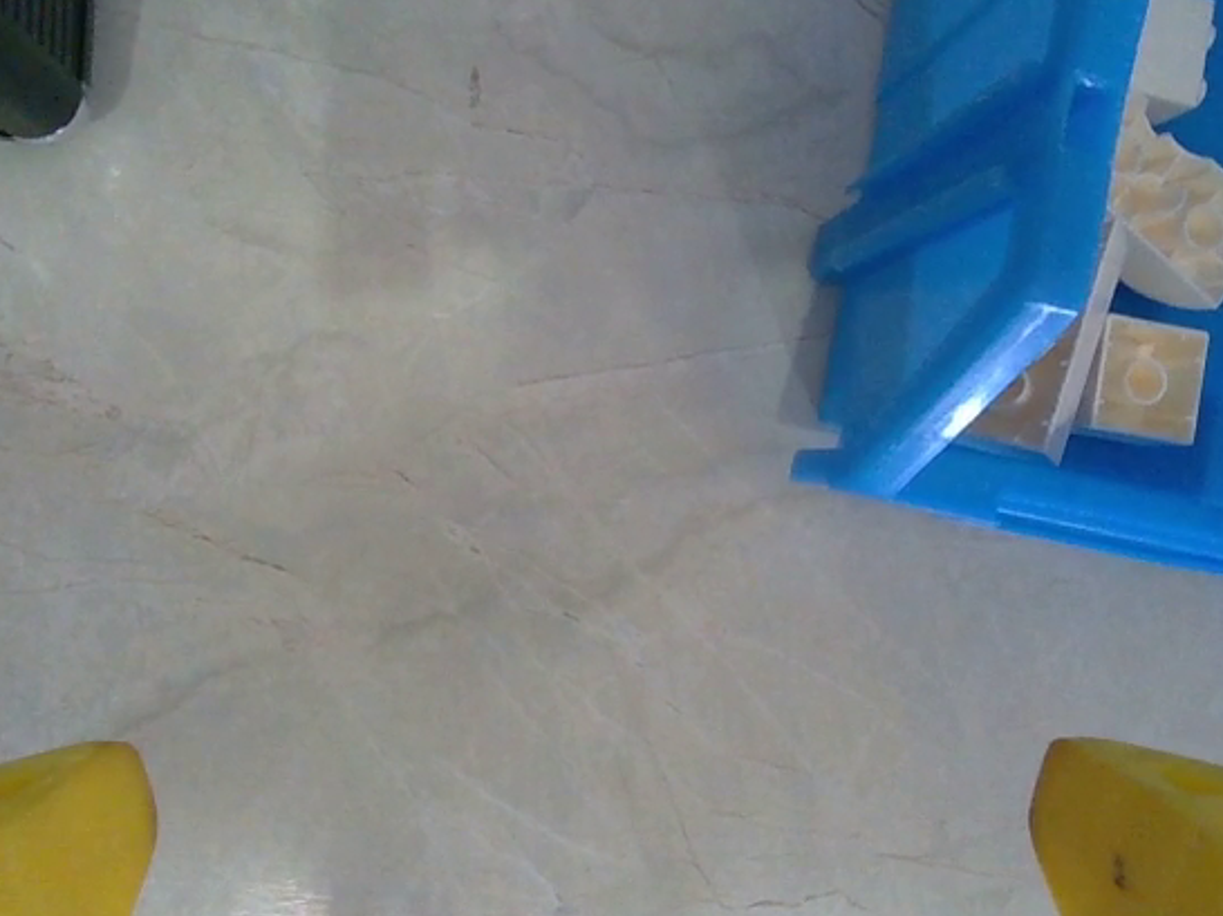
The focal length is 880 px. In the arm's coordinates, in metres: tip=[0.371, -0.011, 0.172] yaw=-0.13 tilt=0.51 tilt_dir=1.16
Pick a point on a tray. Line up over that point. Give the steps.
Tray: pixel (977, 298)
Spot straight below the gripper: (501, 604)
Gap right in the image ≈ 0.082 m
Gap up in the image ≈ 0.066 m
Image right, in the arm's axes = (cos(yaw), sin(yaw)) = (cos(-0.13), sin(-0.13)) = (0.992, -0.130)
Image up, in the arm's axes = (-sin(yaw), cos(yaw)) = (0.130, 0.992)
Move = gap right × image right + gap up × image up = 0.082 × (0.992, -0.130) + 0.066 × (0.130, 0.992) = (0.090, 0.055) m
New position = tip + move = (0.371, -0.011) + (0.090, 0.055) = (0.461, 0.044) m
Length of the move = √(0.090² + 0.055²) = 0.105 m
Lined up before the move (within 0.02 m)? 0.105 ≥ 0.02, so no
